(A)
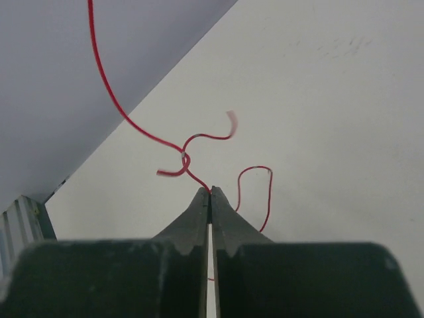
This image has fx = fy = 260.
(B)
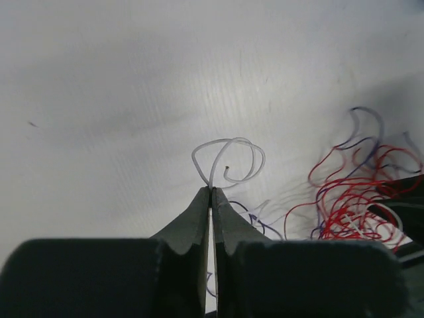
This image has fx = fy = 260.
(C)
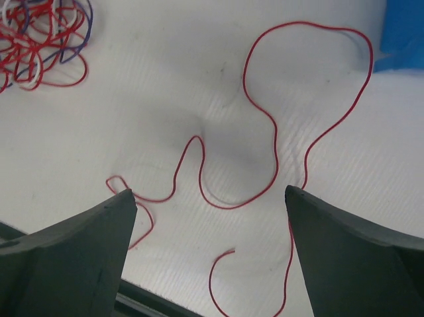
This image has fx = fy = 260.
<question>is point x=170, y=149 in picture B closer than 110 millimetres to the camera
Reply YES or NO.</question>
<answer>NO.</answer>
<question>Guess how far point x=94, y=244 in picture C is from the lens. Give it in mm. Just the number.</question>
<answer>97</answer>
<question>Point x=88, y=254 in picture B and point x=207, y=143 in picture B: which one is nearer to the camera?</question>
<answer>point x=88, y=254 in picture B</answer>
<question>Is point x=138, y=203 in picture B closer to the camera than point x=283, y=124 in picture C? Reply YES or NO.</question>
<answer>NO.</answer>
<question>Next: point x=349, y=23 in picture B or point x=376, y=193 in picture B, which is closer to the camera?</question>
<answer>point x=349, y=23 in picture B</answer>
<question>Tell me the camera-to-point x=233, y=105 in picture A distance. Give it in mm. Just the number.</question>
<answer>365</answer>
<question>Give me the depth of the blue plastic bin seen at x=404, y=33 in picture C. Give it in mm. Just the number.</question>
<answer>165</answer>
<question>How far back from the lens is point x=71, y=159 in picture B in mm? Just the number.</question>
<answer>239</answer>
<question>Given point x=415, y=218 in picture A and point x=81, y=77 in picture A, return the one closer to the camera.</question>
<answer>point x=415, y=218 in picture A</answer>
